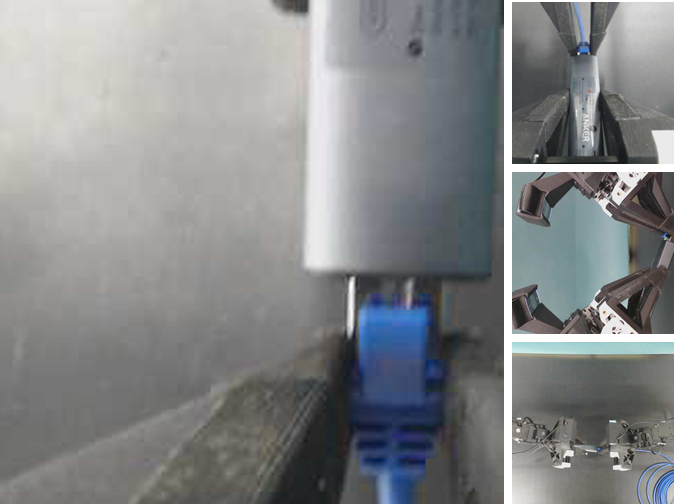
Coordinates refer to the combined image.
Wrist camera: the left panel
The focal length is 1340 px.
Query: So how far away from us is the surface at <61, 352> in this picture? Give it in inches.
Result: 10.2
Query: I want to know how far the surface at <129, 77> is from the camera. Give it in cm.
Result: 27.2
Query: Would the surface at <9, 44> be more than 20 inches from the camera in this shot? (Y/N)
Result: N.
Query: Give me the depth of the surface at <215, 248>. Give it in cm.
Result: 25.9
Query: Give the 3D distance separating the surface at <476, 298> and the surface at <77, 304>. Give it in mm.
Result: 76
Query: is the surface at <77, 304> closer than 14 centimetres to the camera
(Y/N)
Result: N.
